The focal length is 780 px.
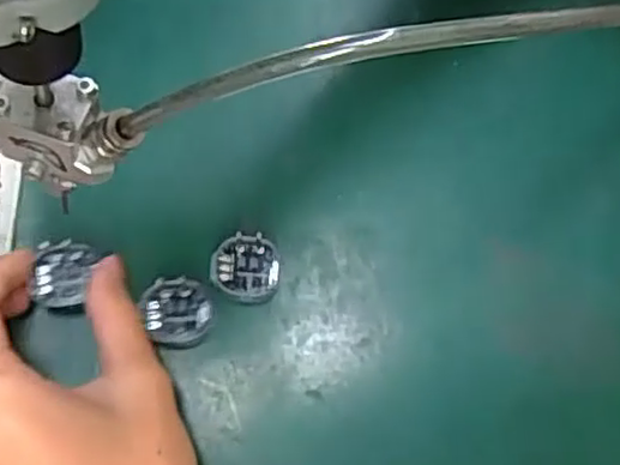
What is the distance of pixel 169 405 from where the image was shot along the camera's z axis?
0.273m

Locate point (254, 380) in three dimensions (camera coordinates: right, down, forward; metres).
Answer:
(-0.022, 0.060, 0.313)

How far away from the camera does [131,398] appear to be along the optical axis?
266 mm

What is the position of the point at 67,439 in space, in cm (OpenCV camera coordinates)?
(-7.6, 6.5, 24.3)

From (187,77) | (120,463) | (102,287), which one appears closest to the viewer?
(120,463)

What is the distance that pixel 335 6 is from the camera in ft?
1.210

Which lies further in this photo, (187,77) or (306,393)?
(187,77)

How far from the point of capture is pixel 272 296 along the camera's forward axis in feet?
1.062

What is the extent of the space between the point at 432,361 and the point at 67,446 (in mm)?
150

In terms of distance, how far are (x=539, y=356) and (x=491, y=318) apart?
0.025 metres

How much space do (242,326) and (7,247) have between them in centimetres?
10.5

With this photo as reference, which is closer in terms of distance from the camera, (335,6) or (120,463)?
(120,463)

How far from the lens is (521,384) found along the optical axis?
0.321 meters

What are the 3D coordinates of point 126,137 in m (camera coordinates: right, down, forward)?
(-0.050, -0.026, 0.213)

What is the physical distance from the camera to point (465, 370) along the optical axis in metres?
0.322

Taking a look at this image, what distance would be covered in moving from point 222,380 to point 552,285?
146 millimetres

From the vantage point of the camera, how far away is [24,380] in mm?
246

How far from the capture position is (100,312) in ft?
0.962

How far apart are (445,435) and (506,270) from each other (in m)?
0.076

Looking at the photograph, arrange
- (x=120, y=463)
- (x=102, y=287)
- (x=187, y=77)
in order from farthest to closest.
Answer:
(x=187, y=77) > (x=102, y=287) > (x=120, y=463)

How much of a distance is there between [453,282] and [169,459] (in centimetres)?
14.2

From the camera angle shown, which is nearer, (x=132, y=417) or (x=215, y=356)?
(x=132, y=417)

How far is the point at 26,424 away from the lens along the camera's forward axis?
0.238m
